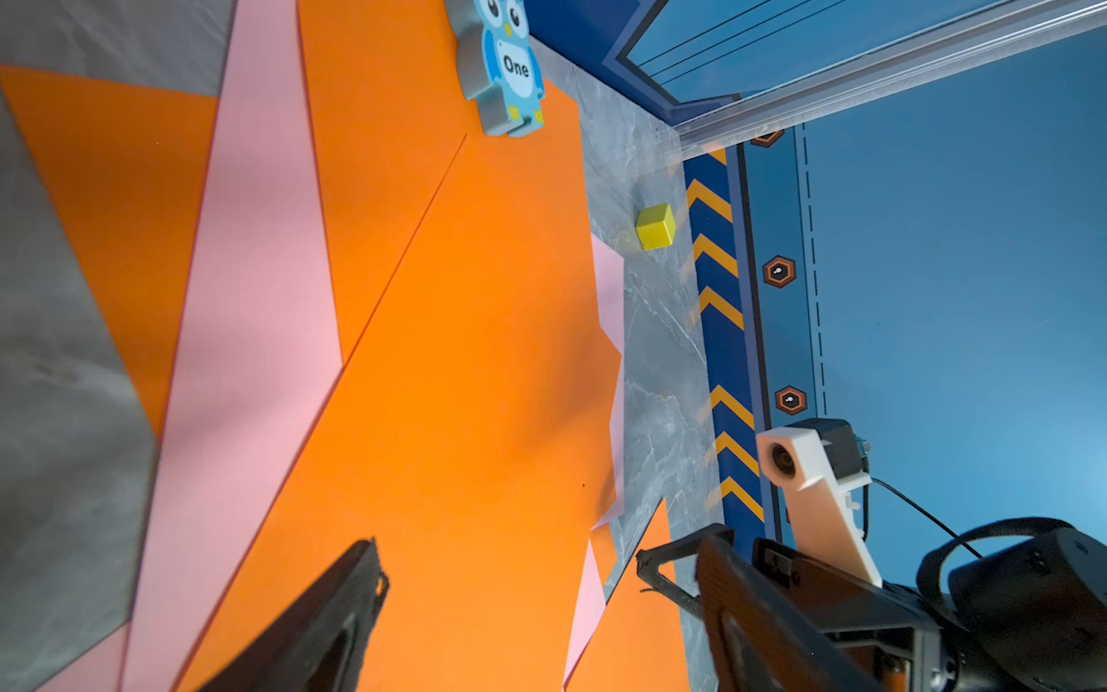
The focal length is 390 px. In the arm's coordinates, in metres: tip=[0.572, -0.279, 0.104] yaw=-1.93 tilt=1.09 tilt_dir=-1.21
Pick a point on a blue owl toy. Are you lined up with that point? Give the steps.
Blue owl toy: pixel (497, 63)
Going straight down, the gripper lands at: (358, 509)
Error right in the image: about 0.047 m
Error up in the image: about 0.196 m
Image right, in the arm's axes = (cos(yaw), sin(yaw)) = (cos(-1.93), sin(-1.93)) = (-0.352, -0.936)
Image up, in the arm's axes = (-sin(yaw), cos(yaw)) = (0.936, -0.352)
Move = error right * image right + error up * image up = 0.047 * (-0.352, -0.936) + 0.196 * (0.936, -0.352) = (0.167, -0.113) m
Target = tip + move = (0.572, -0.279) + (0.167, -0.113) = (0.739, -0.392) m
Distance to move = sqrt(0.167^2 + (-0.113)^2) = 0.202 m
Lined up (within 0.02 m)? 0.202 >= 0.02, so no
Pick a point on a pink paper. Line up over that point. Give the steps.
Pink paper: pixel (259, 356)
Going straight down, the gripper lands at: (358, 509)
Error right in the image: about -0.037 m
Error up in the image: about 0.049 m
Image right, in the arm's axes = (cos(yaw), sin(yaw)) = (cos(-1.93), sin(-1.93)) = (-0.352, -0.936)
Image up, in the arm's axes = (-sin(yaw), cos(yaw)) = (0.936, -0.352)
Move = error right * image right + error up * image up = -0.037 * (-0.352, -0.936) + 0.049 * (0.936, -0.352) = (0.059, 0.017) m
Target = tip + move = (0.572, -0.279) + (0.059, 0.017) = (0.631, -0.262) m
Distance to move = sqrt(0.059^2 + 0.017^2) = 0.061 m
Lined up before the move (within 0.02 m)? 0.061 >= 0.02, so no
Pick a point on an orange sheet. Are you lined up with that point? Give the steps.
Orange sheet: pixel (117, 140)
Going straight down, the gripper lands at: (358, 509)
Error right in the image: about -0.073 m
Error up in the image: about 0.097 m
Image right, in the arm's axes = (cos(yaw), sin(yaw)) = (cos(-1.93), sin(-1.93)) = (-0.352, -0.936)
Image up, in the arm's axes = (-sin(yaw), cos(yaw)) = (0.936, -0.352)
Move = error right * image right + error up * image up = -0.073 * (-0.352, -0.936) + 0.097 * (0.936, -0.352) = (0.116, 0.034) m
Target = tip + move = (0.572, -0.279) + (0.116, 0.034) = (0.688, -0.245) m
Distance to move = sqrt(0.116^2 + 0.034^2) = 0.121 m
Lined up (within 0.02 m)? 0.121 >= 0.02, so no
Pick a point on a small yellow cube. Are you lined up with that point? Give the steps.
Small yellow cube: pixel (655, 224)
Going straight down, the gripper lands at: (358, 509)
Error right in the image: about 0.275 m
Error up in the image: about 0.200 m
Image right, in the arm's axes = (cos(yaw), sin(yaw)) = (cos(-1.93), sin(-1.93)) = (-0.352, -0.936)
Image up, in the arm's axes = (-sin(yaw), cos(yaw)) = (0.936, -0.352)
Move = error right * image right + error up * image up = 0.275 * (-0.352, -0.936) + 0.200 * (0.936, -0.352) = (0.090, -0.328) m
Target = tip + move = (0.572, -0.279) + (0.090, -0.328) = (0.662, -0.607) m
Distance to move = sqrt(0.090^2 + (-0.328)^2) = 0.340 m
Lined up (within 0.02 m)? 0.340 >= 0.02, so no
